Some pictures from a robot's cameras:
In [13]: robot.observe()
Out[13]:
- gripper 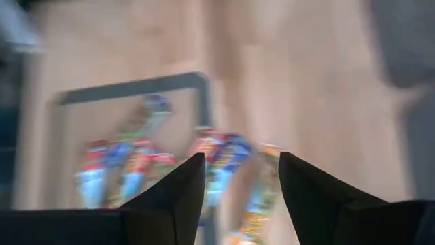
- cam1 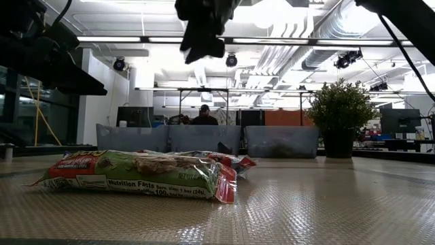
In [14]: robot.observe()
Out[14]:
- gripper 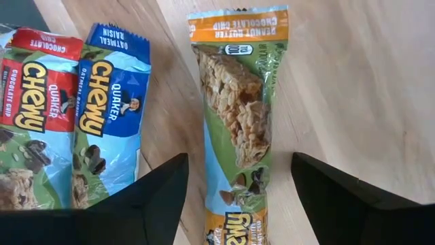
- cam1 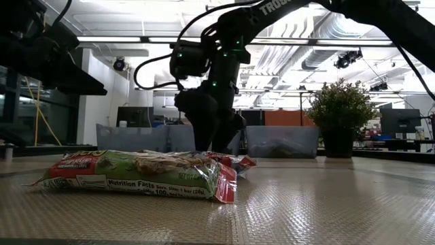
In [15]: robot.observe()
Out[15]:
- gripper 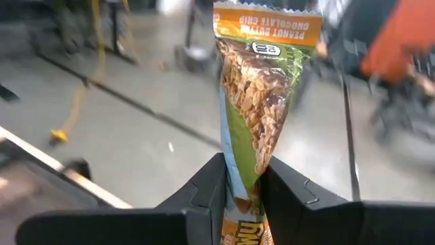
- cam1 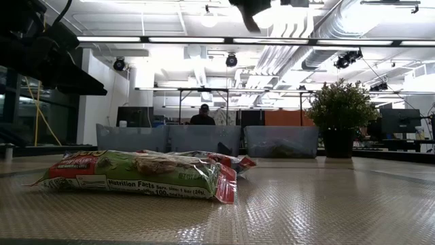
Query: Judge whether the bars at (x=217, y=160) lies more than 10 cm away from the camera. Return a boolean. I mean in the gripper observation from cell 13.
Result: True
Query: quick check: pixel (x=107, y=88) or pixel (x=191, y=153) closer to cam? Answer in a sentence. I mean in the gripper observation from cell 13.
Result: Between pixel (x=107, y=88) and pixel (x=191, y=153), the one more in the foreground is pixel (x=191, y=153).
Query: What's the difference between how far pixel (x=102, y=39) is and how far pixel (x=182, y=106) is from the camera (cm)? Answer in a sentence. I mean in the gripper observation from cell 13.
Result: The difference in camera distance, pixel (x=102, y=39) minus pixel (x=182, y=106), is 6.1 cm.
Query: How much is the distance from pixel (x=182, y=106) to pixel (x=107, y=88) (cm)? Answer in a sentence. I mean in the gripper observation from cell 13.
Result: Between pixel (x=182, y=106) and pixel (x=107, y=88), the distance is 14.6 cm.
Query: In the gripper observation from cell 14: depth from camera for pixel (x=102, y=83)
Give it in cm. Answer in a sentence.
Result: From the lens, pixel (x=102, y=83) is about 8.4 cm away.
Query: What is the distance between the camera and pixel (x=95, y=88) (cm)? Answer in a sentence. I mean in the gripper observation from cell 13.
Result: The z-distance from the camera to pixel (x=95, y=88) is 38.8 cm.
